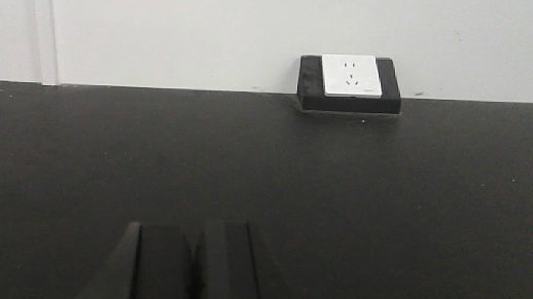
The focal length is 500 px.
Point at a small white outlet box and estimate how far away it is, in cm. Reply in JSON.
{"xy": [348, 74], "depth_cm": 79.3}
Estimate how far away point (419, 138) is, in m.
0.686
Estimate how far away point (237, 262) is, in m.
0.099
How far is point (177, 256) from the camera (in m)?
0.103
